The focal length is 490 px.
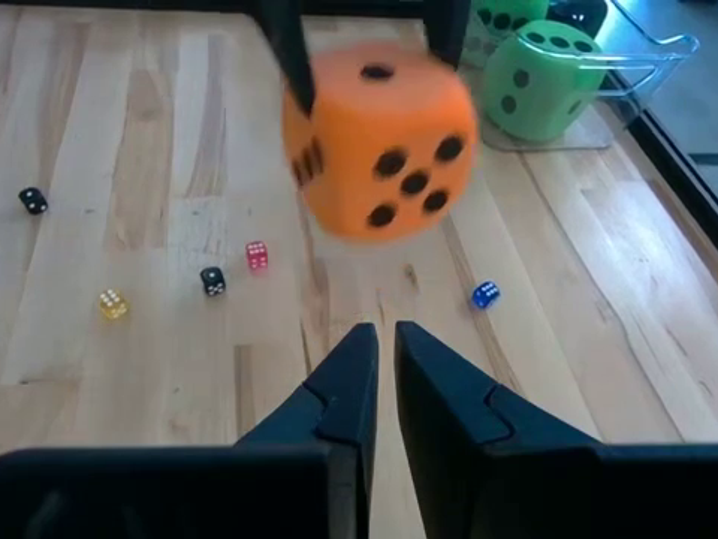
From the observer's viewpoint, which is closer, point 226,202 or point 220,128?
point 226,202

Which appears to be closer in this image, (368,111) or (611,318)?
(368,111)

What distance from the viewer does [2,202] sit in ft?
1.127

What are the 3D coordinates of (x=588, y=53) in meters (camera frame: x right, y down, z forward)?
(0.185, -0.174, 0.394)

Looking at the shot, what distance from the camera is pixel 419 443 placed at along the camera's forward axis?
85 millimetres

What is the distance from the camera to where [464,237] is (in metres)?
0.387

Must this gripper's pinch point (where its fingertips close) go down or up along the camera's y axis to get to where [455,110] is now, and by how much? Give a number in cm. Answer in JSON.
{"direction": "up", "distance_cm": 9.2}

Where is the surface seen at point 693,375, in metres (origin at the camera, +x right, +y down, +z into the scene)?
(0.232, 0.073, 0.341)

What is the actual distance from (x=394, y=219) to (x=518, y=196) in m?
0.210

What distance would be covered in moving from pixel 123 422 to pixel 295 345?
0.352 ft

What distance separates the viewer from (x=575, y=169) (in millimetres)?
456

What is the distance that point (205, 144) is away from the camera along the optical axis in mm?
409

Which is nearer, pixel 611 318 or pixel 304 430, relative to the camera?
pixel 304 430

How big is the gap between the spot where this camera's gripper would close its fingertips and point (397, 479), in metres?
0.192

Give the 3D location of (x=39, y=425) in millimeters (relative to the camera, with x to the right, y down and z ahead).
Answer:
(-174, 85, 261)

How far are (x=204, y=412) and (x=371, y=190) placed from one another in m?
0.159

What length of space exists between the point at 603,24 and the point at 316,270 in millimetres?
518

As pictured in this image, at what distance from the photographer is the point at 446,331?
33.4 centimetres

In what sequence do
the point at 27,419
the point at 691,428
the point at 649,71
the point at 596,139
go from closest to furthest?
the point at 27,419 < the point at 691,428 < the point at 649,71 < the point at 596,139

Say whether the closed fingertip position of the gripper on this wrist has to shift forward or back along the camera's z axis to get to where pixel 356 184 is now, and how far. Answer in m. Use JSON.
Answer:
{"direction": "forward", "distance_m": 0.121}

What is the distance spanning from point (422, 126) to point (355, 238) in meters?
0.067

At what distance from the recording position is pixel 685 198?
44.7 centimetres

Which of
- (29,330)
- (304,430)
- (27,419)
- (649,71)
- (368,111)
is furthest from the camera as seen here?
(649,71)

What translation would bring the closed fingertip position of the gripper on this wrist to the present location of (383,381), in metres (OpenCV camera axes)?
(0.007, 0.051, 0.197)

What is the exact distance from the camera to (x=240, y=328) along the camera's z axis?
31.3 cm

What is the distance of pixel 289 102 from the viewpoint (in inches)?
9.28

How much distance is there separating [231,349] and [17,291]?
0.143m
